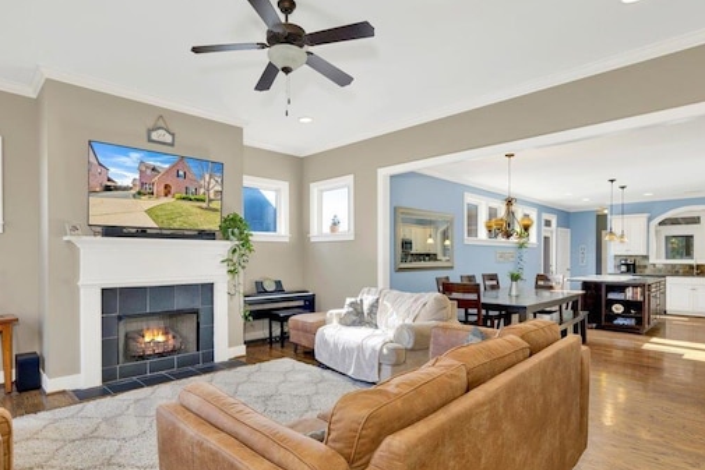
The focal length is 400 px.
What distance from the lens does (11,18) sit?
2803mm

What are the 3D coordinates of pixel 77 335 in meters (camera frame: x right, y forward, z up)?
(-2.60, 3.59, -0.95)

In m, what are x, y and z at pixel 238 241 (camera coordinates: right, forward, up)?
(-1.37, 4.70, -0.09)

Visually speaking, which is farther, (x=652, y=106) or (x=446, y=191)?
(x=446, y=191)

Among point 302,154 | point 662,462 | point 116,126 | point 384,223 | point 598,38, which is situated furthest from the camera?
point 302,154

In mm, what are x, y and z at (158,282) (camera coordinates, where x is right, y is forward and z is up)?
(-2036, 4060, -500)

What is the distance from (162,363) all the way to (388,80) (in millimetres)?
3688

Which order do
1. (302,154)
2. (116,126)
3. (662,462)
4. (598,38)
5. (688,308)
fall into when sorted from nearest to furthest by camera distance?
(662,462) → (598,38) → (116,126) → (302,154) → (688,308)

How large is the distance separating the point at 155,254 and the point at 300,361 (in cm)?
200

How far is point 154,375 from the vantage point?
3.96 metres

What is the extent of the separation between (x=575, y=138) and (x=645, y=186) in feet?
21.0

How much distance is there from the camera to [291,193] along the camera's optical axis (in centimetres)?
625

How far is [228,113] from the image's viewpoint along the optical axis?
186 inches

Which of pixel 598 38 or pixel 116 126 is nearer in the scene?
pixel 598 38

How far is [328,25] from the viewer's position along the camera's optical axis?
305 centimetres

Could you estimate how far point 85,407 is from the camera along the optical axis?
3.09 meters

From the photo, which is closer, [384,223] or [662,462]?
[662,462]

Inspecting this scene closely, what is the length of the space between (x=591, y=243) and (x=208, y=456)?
1319 cm

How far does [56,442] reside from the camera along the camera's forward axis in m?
2.49

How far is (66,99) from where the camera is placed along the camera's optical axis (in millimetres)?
3643

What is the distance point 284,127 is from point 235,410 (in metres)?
4.42

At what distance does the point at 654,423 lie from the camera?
10.2 feet

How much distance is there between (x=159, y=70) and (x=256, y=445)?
3.61 metres
